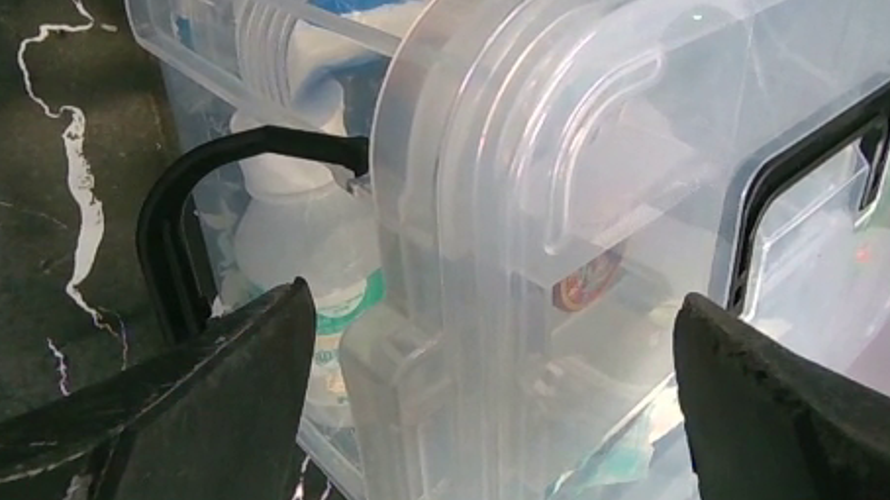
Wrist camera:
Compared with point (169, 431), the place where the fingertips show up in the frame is higher.
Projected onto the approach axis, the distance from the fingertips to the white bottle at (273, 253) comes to 3.5 centimeters.
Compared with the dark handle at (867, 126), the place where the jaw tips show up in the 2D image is lower.
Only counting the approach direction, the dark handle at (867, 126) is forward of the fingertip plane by 5.6 centimeters.
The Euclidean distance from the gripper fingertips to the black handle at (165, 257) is 6.0 centimeters.
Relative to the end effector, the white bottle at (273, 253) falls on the left.
